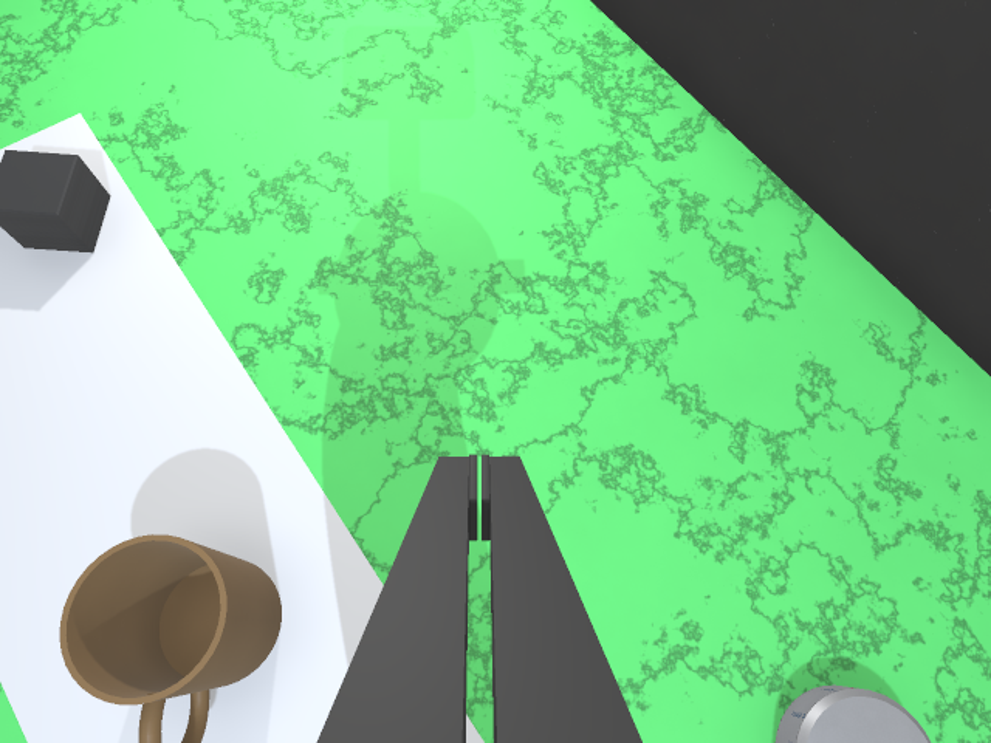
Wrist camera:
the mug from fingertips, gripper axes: 195 mm to the left, 254 mm down and 184 mm forward
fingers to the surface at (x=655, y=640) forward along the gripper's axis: 185 mm
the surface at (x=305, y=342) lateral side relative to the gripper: Left
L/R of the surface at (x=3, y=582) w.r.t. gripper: Left
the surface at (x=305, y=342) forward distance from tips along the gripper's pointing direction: 337 mm
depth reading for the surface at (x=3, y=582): 430 mm
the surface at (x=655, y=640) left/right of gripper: Right
